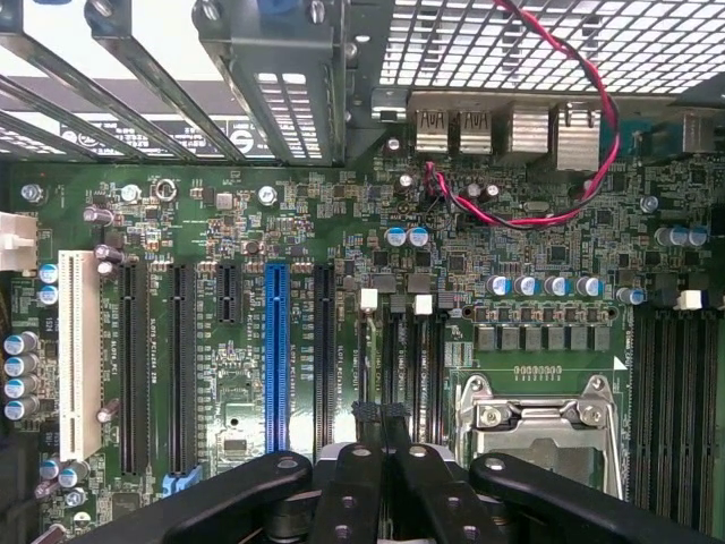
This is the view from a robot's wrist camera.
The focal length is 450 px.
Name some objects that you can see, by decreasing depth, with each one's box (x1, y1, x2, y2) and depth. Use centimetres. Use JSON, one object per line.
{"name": "black expansion slot", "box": [629, 308, 720, 534], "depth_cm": 20.2}
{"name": "black memory slot", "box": [426, 313, 446, 444], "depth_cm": 19.6}
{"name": "green motherboard", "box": [8, 154, 725, 534], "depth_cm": 19.5}
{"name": "black memory slot", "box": [381, 308, 400, 405], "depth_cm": 19.4}
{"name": "black memory slot", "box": [314, 265, 336, 453], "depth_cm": 19.1}
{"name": "black expansion slot", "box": [169, 264, 197, 474], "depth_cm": 19.0}
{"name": "black expansion slot", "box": [216, 264, 241, 324], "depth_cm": 18.8}
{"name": "black memory slot", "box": [118, 264, 150, 474], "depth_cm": 18.8}
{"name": "blue expansion slot", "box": [264, 264, 289, 452], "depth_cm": 18.8}
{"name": "silver capacitor", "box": [58, 461, 89, 488], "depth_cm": 18.6}
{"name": "silver capacitor", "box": [3, 331, 40, 356], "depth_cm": 18.5}
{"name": "white plastic connector", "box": [674, 290, 702, 311], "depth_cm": 18.3}
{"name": "silver capacitor", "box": [94, 244, 126, 264], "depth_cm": 18.0}
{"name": "silver capacitor", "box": [83, 206, 114, 227], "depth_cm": 18.0}
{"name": "white expansion slot", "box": [59, 250, 102, 461], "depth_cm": 17.9}
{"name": "white plastic connector", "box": [360, 288, 378, 313], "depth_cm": 17.9}
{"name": "white plastic connector", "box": [413, 295, 433, 316], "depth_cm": 17.8}

